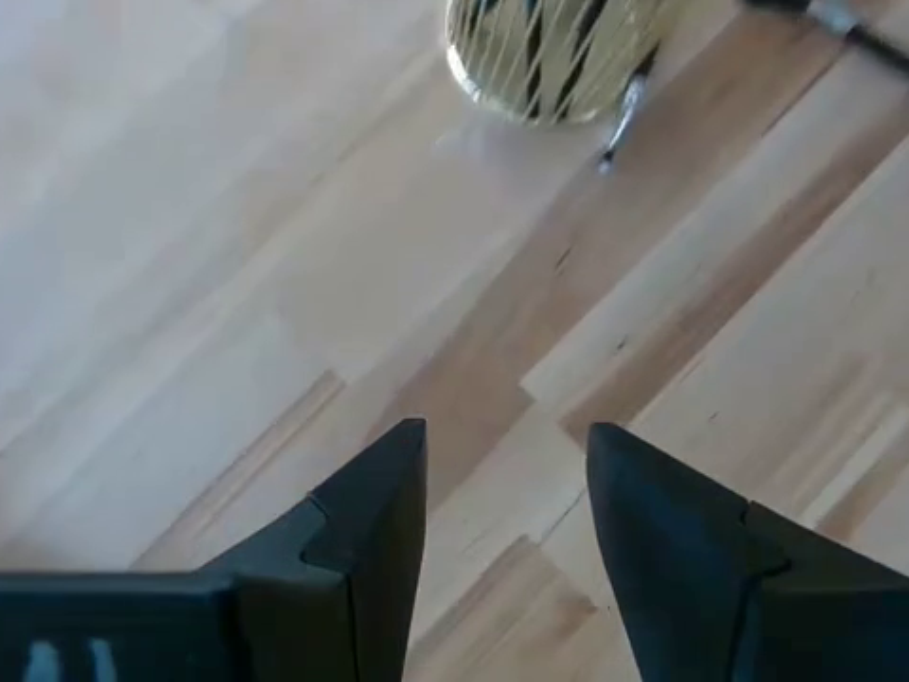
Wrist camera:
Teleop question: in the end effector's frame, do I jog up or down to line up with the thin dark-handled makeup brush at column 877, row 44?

Up.

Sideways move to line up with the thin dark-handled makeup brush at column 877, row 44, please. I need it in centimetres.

Right: 16 cm.

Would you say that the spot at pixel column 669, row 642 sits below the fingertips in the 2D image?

Yes.

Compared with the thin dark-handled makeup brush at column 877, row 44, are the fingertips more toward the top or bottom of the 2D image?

Bottom.

